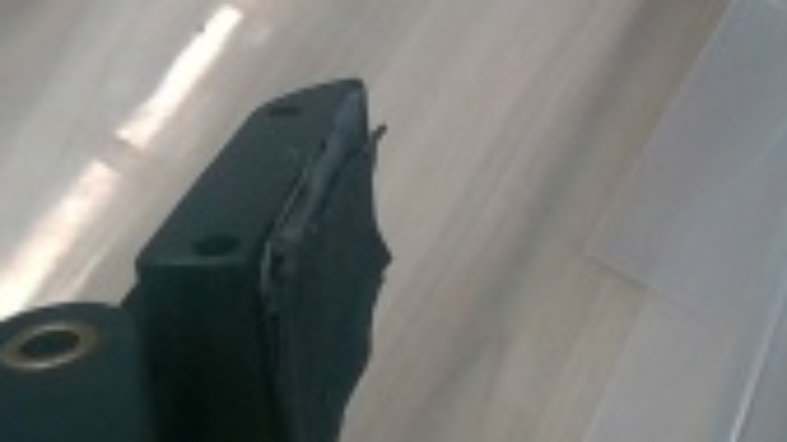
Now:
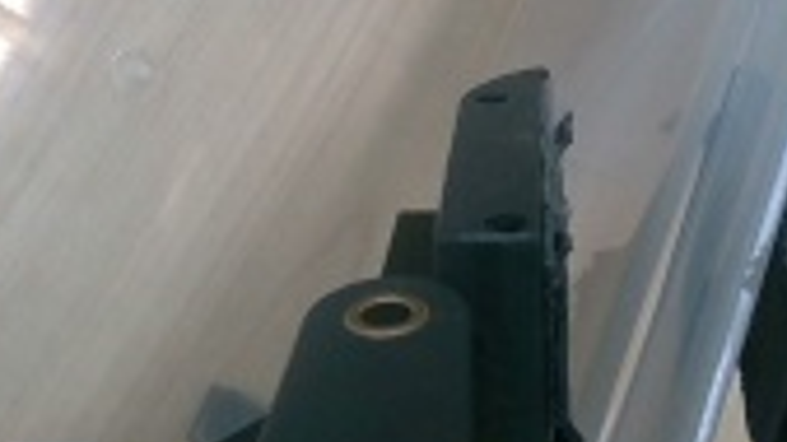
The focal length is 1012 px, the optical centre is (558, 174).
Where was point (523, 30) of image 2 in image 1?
[634, 188]
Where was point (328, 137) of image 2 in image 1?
[469, 273]
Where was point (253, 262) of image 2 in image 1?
[409, 371]
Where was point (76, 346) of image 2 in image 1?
hidden
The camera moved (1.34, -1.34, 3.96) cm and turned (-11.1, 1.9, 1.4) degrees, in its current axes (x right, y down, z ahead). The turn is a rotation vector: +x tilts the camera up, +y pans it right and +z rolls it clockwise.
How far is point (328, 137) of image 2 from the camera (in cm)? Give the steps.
In image 1: (469, 273)
Lens distortion: small
With the camera's turn undone = (469, 273) rotated by (11.1, -1.9, -1.4) degrees = (435, 79)
Shift in x = 435 - 328 = 107 px
Pixels from centre = 435 - 558 = -123 px
Depth = (focal length · move right - pixels from centre · move ahead) / shift = (1012 · 1.34 - (-123) · 3.96) / 107 = (1356.08 - (-487.08)) / 107 = 1843.16 / 107 = 17.2 cm
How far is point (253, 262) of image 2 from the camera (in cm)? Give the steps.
In image 1: (409, 371)
Lens distortion: small
With the camera's turn undone = (409, 371) rotated by (11.1, -1.9, -1.4) degrees = (380, 177)
Shift in x = 380 - 253 = 127 px
Pixels from centre = 380 - 558 = -178 px
Depth = (focal length · move right - pixels from centre · move ahead) / shift = (1012 · 1.34 - (-178) · 3.96) / 127 = (1356.08 - (-704.88)) / 127 = 2060.96 / 127 = 16.2 cm
